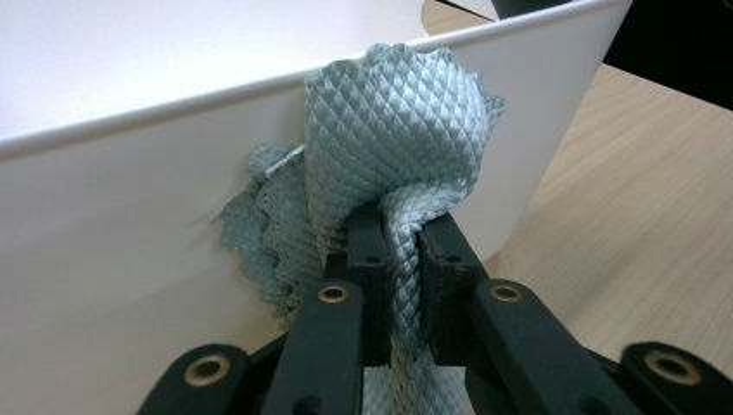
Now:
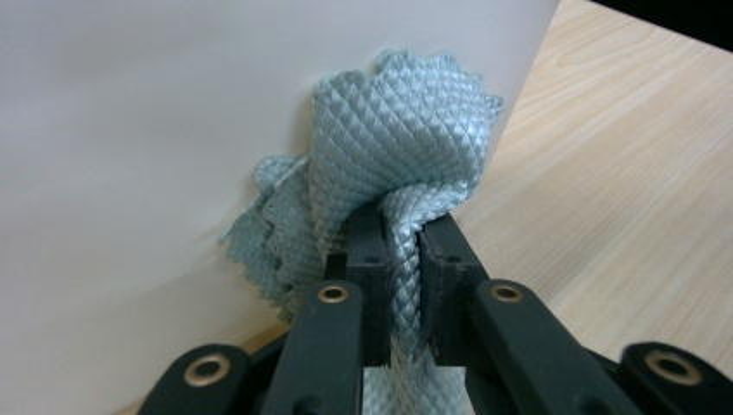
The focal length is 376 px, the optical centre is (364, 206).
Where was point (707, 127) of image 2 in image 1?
[684, 165]
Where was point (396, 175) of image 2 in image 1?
moved
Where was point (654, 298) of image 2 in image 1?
[639, 304]
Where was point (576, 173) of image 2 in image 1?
[574, 203]
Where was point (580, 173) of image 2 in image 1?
[577, 203]
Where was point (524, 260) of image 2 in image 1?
[533, 273]
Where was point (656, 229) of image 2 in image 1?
[641, 249]
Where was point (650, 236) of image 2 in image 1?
[636, 254]
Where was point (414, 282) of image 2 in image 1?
moved
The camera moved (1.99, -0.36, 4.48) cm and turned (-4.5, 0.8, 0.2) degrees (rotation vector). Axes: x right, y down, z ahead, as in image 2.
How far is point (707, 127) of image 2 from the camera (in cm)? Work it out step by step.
Same point in image 1: (684, 165)
Lens distortion: small
Without the rotation = (684, 165) rotated by (4.5, -0.8, -0.2) degrees = (679, 134)
Shift in x = 679 - 707 = -28 px
Pixels from centre = 679 - 364 = 315 px
Depth = (focal length · move right - pixels from centre · move ahead) / shift = (376 · 1.99 - 315 · 4.48) / (-28) = (748.24 - 1411.2) / (-28) = -662.96 / (-28) = 23.7 cm
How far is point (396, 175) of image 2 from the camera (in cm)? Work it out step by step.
Same point in image 1: it moved, so can't triangulate
Depth ≈ 9.4 cm
